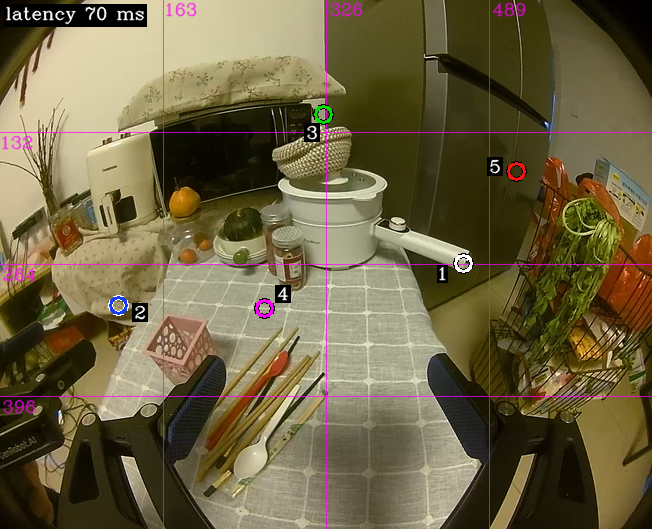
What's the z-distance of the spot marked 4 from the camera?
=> 46.6 centimetres.
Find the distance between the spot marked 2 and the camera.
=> 60.7 centimetres.
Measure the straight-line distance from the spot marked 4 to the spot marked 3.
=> 85.5 centimetres.
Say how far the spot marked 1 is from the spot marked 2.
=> 96.2 centimetres.
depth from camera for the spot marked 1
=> 42.2 centimetres.
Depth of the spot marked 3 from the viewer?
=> 86.2 centimetres.
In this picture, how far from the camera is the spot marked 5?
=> 66.4 centimetres.
